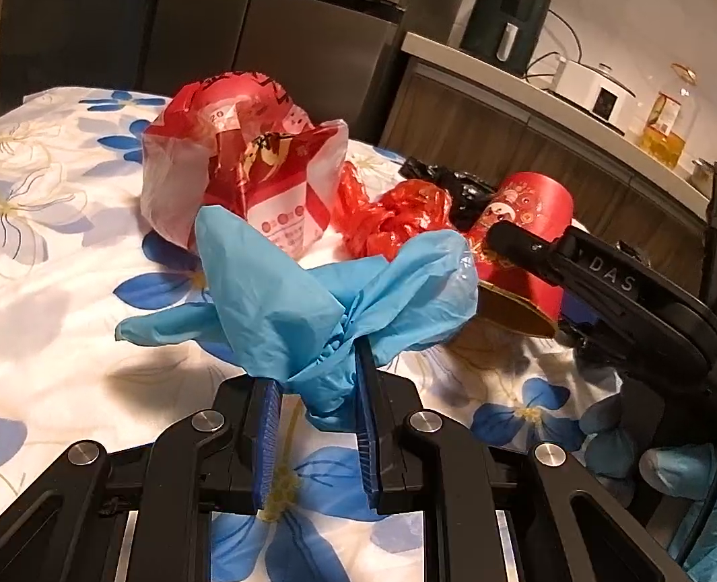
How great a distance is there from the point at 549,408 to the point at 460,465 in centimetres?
19.1

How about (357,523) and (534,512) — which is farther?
(357,523)

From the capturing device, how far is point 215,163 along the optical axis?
16.4 centimetres

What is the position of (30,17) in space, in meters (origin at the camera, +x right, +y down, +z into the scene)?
(-0.774, -0.635, 0.570)

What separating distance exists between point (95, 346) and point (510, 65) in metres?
1.222

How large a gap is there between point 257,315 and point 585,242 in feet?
0.421

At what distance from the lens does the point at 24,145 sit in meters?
0.225

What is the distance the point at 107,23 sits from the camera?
80.6 cm

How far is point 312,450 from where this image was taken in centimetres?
15.2

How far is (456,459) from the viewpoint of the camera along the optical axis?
2.76 inches

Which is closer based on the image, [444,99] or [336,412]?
[336,412]

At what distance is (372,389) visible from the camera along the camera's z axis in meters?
0.091

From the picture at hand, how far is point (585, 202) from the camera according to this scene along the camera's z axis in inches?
34.01

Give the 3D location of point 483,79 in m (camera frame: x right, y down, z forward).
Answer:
(0.293, -0.465, 0.805)

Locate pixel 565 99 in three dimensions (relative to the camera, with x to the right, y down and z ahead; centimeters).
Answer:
(62.5, -53.5, 99.9)

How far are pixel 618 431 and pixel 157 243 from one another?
26.1cm

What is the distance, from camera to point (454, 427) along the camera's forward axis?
0.259 ft

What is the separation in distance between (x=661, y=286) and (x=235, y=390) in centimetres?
14.7

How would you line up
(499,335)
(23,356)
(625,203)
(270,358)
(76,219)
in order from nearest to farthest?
(270,358) < (23,356) < (76,219) < (499,335) < (625,203)

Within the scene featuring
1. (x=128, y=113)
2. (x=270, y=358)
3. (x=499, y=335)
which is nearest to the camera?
(x=270, y=358)

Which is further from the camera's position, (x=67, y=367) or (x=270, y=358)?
(x=67, y=367)

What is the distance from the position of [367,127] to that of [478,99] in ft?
0.899

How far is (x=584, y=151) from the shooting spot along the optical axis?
0.809 meters
